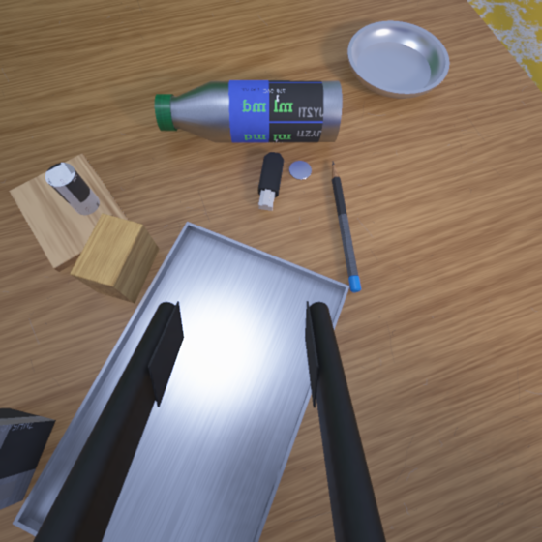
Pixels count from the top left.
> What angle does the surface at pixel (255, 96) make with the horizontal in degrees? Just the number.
15
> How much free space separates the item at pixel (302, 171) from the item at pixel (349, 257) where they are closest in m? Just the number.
0.018
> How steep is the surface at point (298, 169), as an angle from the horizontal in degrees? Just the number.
0
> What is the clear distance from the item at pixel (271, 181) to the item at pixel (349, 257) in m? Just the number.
0.044
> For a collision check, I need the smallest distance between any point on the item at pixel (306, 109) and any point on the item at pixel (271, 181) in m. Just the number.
0.009
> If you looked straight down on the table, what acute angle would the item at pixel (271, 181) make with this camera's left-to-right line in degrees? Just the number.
82
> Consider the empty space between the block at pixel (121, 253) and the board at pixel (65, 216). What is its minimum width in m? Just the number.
0.004
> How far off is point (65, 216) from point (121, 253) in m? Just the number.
0.089
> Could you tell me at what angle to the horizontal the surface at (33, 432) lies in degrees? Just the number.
90
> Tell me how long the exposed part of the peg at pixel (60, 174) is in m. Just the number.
0.041
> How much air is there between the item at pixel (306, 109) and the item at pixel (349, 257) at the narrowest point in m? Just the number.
0.016
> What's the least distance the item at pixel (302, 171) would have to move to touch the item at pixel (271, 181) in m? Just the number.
0.006
